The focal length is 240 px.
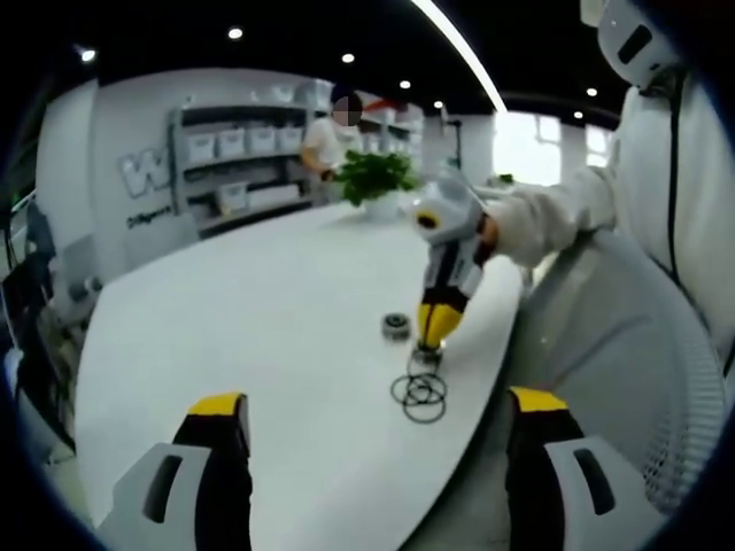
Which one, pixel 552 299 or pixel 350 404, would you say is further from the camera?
pixel 552 299

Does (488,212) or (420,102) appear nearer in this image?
(488,212)

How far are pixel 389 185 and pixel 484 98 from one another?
493.5 cm

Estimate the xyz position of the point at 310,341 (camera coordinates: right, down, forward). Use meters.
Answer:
(-0.087, 0.084, 0.326)

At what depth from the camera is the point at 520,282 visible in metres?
0.462

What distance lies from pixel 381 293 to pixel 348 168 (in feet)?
2.229

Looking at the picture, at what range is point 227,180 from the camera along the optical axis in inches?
86.69

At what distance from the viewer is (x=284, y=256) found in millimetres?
645

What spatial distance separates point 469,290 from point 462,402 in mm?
119

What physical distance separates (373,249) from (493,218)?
424 mm

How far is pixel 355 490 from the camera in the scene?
144mm

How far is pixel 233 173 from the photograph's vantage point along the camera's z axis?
2.222m

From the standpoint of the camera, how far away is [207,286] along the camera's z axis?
0.495 m

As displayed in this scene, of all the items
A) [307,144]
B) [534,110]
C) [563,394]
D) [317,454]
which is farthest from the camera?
[534,110]

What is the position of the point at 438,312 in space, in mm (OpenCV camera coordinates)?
(67, 33, 245)

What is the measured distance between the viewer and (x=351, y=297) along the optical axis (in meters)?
0.431

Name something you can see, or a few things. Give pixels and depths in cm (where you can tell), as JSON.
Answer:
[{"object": "green potted plant", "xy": [373, 177], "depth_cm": 88.9}, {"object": "long ceiling light strip", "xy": [466, 52]}]

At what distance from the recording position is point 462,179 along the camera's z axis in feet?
0.776
